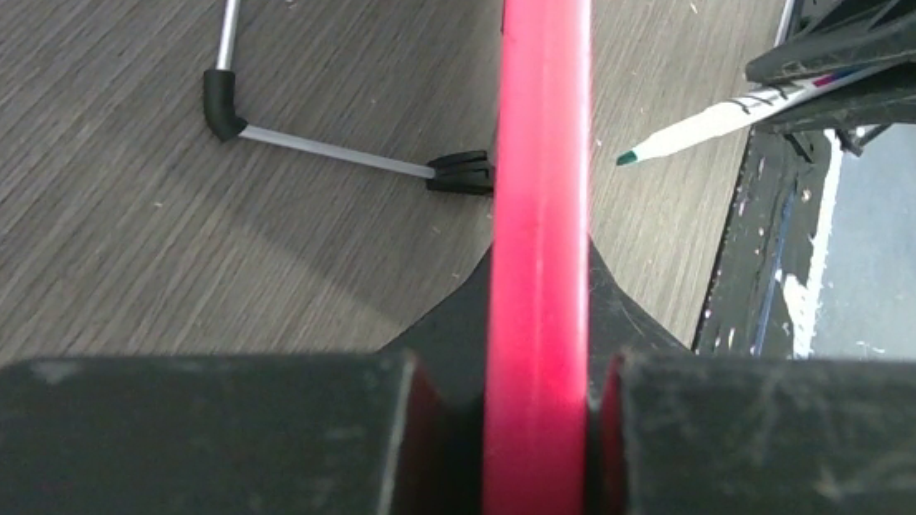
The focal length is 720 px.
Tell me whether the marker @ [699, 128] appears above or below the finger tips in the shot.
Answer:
above
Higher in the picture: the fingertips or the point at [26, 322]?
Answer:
the fingertips
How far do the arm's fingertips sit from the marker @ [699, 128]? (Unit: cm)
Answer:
9.8 cm
